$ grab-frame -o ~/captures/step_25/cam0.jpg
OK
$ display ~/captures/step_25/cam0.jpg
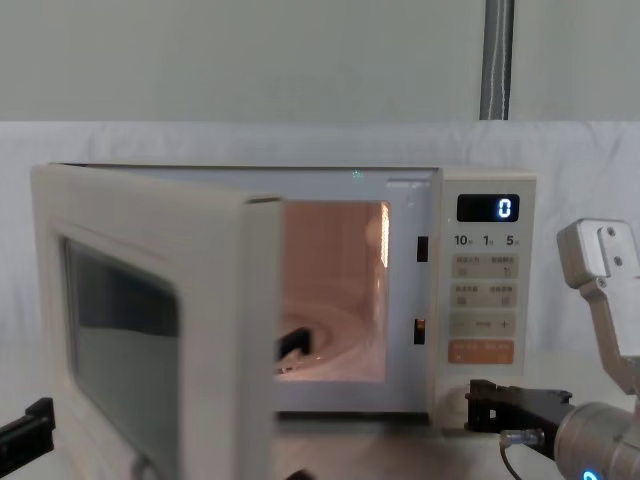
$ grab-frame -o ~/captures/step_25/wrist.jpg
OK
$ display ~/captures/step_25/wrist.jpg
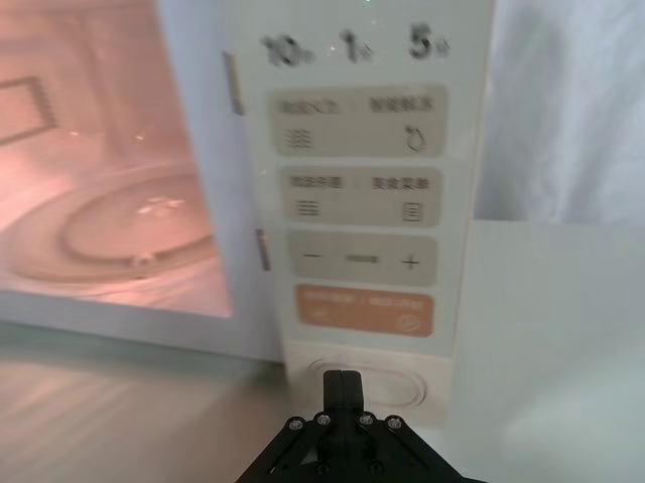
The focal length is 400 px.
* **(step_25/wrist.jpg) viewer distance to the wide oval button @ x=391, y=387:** 19.0 cm
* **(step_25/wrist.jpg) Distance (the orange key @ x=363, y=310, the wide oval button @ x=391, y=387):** 4.9 cm
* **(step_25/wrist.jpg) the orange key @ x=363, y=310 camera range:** 16.8 cm
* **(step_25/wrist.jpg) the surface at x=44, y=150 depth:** 41.9 cm
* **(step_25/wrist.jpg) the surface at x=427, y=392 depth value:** 18.7 cm
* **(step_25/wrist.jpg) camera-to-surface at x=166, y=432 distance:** 22.4 cm
